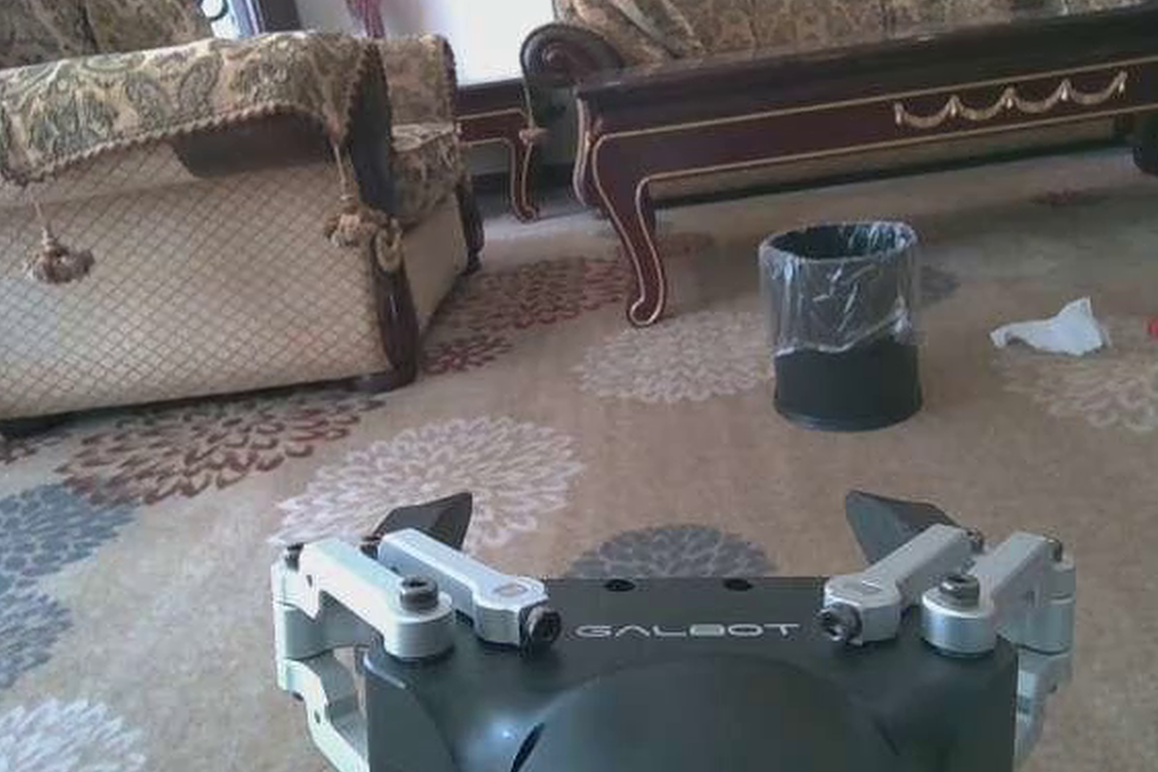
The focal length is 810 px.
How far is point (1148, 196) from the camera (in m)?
2.132
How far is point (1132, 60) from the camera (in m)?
1.565
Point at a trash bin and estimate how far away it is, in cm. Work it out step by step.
Pixel: (836, 280)
Endpoints: (771, 330), (915, 323)
Size in the image = √((915 − 771)² + (330 − 323)²) = 144 px
Real size ≈ 19.7 cm
Depth = focal length × real size ÷ size in the image = 810 × 19.7 ÷ 144 = 110.8 cm
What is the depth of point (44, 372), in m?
1.527
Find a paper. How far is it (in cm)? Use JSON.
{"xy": [1074, 333], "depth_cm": 132.0}
